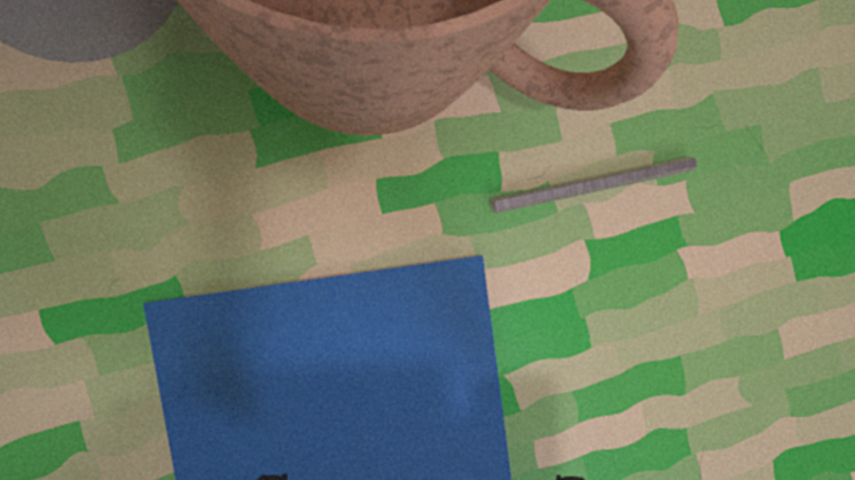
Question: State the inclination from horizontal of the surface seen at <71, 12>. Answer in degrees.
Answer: 90°

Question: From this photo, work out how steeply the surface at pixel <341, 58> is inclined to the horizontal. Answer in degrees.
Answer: 89°

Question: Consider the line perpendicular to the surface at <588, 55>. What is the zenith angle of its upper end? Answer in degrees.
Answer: 0°

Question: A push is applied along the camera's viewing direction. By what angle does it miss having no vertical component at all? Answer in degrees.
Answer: 82°

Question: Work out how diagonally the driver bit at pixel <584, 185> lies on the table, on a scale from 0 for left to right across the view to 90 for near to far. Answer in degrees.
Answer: 12°

